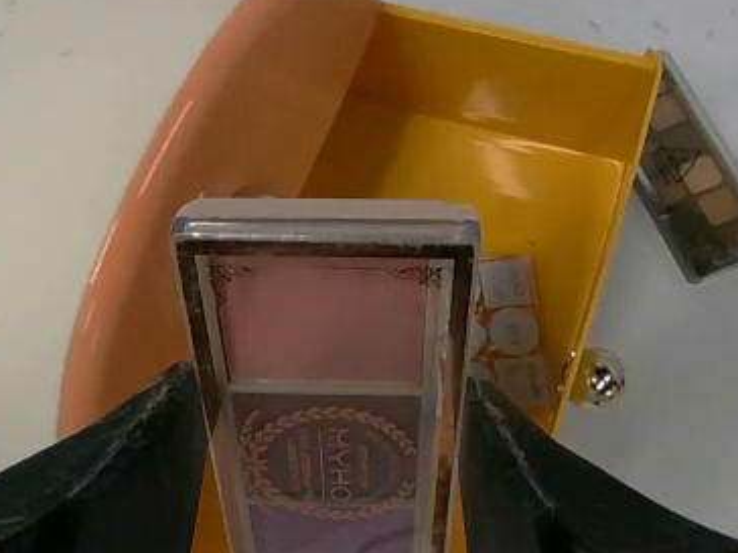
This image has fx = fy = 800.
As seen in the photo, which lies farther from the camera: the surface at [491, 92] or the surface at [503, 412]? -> the surface at [491, 92]
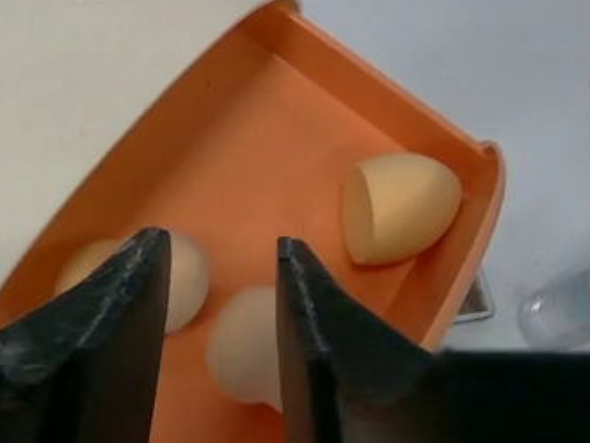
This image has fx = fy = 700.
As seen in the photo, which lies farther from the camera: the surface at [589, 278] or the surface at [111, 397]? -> the surface at [589, 278]
